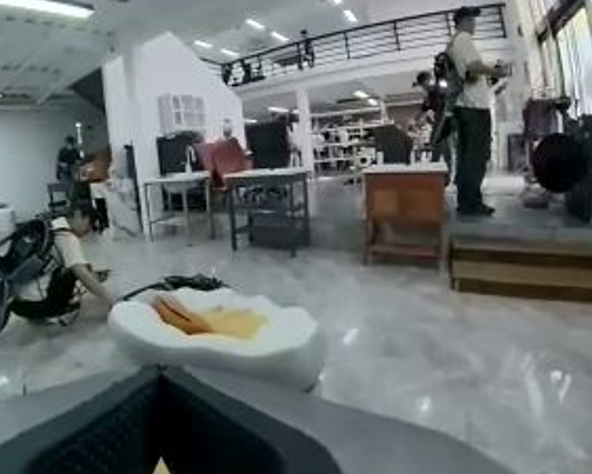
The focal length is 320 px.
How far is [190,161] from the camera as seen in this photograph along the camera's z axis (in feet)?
12.360

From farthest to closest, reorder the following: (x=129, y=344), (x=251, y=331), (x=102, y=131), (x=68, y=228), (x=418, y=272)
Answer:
(x=102, y=131) > (x=418, y=272) > (x=68, y=228) > (x=251, y=331) > (x=129, y=344)

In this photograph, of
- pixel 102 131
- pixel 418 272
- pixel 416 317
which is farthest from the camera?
pixel 102 131

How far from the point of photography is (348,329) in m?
1.917

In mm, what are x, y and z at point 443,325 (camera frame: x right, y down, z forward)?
(877, 507, 1933)

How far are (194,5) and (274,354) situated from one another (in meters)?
3.707

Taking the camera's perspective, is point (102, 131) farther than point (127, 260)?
Yes

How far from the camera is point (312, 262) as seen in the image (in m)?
3.011

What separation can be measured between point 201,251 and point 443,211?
2.311 metres

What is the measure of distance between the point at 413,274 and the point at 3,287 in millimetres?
2942

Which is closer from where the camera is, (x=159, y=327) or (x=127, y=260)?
(x=159, y=327)

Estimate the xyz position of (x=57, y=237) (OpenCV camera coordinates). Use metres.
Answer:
(-1.436, 0.022, 1.578)

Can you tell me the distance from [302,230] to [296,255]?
0.314 m

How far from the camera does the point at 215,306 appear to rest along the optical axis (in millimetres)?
1640

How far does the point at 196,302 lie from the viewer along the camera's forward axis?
1658 millimetres

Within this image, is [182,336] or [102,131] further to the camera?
[102,131]

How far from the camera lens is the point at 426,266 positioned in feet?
9.321

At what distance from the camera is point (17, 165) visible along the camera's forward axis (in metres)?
4.018

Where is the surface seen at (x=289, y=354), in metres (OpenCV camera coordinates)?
(-0.007, 0.419, 1.147)

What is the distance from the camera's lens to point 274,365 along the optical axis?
1.116 metres

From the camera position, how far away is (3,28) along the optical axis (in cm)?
211.7

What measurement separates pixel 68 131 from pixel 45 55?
1704 millimetres

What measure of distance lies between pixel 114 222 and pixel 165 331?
3.494 m
